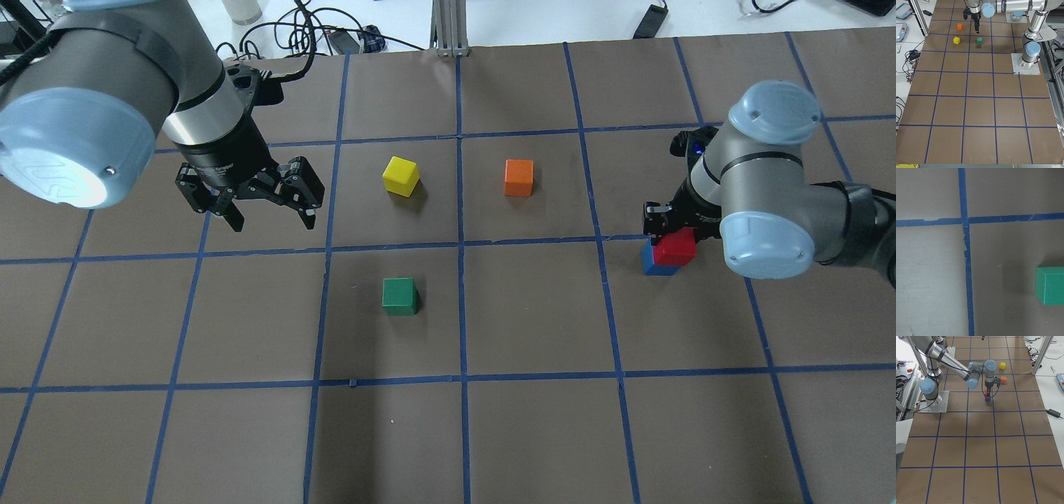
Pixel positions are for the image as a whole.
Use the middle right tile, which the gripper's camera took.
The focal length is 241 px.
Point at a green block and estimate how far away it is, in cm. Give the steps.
Pixel: (1056, 285)
Edge pixels: (1056, 267), (1056, 305)
Apparent span = 305 - 267 = 38 px
True span ≈ 6.2 cm
Depth = focal length * true span / apparent span = 241 * 6.2 / 38 = 39.3 cm
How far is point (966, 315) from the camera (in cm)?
42.2
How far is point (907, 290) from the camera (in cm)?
40.6
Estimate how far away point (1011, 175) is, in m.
0.36
